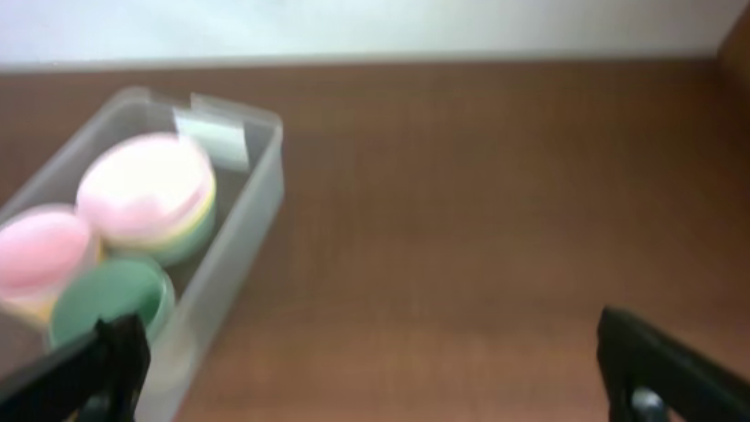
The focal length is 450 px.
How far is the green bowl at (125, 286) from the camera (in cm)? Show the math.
Actual size ≈ 7.6 cm
Opposite edges: (56, 305), (175, 298)
Size in pixels = √((175 − 56)² + (305 − 298)²) = 119 px
Distance = focal length × actual size ÷ size in pixels = 450 × 7.6 ÷ 119 = 28.7 cm
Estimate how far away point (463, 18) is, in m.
0.631
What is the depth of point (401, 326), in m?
0.393
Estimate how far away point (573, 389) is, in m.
0.355
